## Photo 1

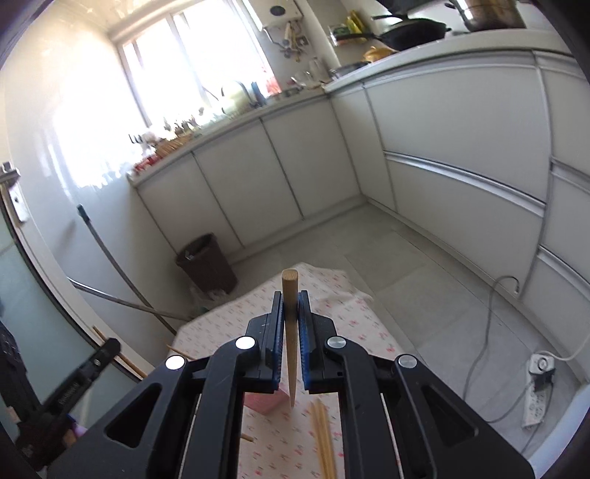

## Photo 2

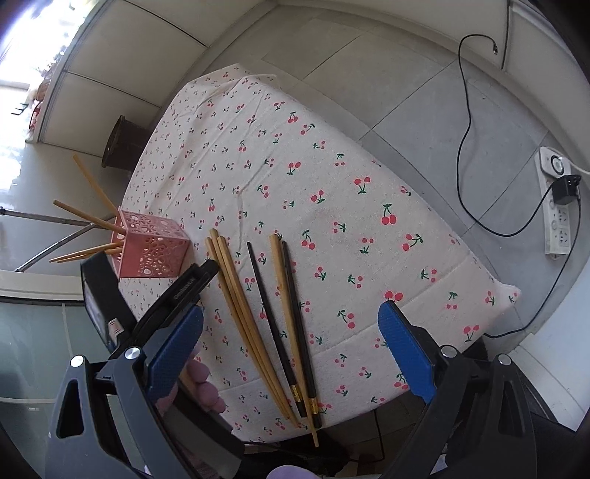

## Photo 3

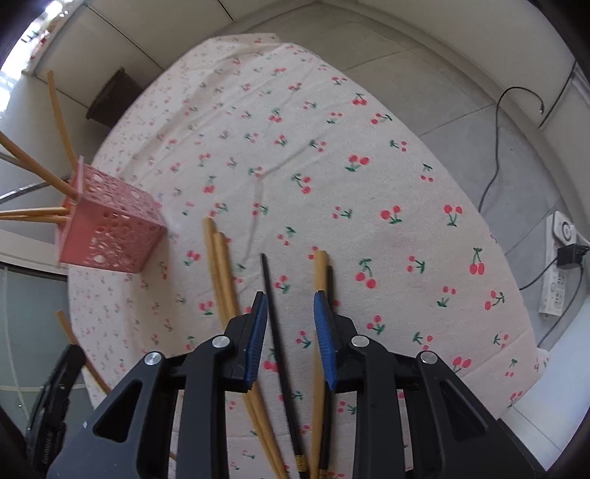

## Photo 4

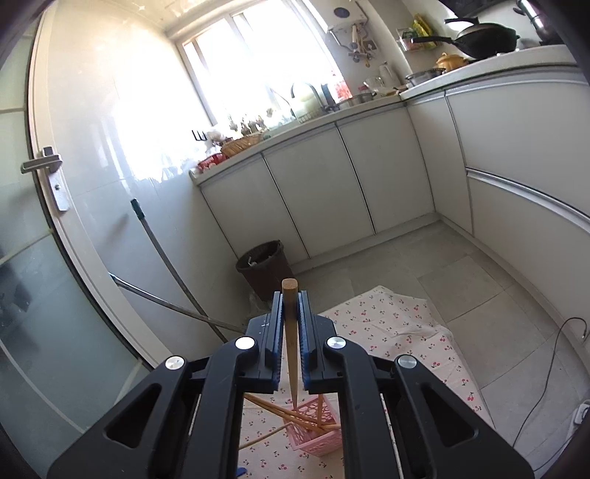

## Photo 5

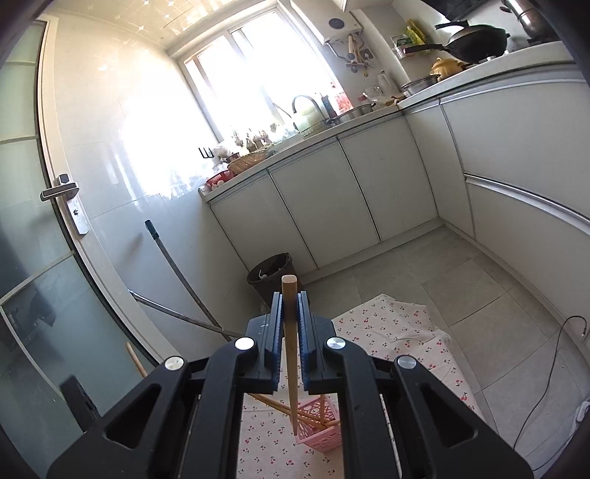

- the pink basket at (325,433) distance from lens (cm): 25.6
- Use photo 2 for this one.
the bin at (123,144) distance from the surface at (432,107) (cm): 110.4
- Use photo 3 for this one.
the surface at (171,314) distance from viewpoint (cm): 18.2
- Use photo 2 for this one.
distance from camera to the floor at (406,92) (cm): 39.8
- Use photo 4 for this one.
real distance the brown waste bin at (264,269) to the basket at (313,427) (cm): 79.5
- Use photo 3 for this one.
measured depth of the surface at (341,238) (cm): 14.4
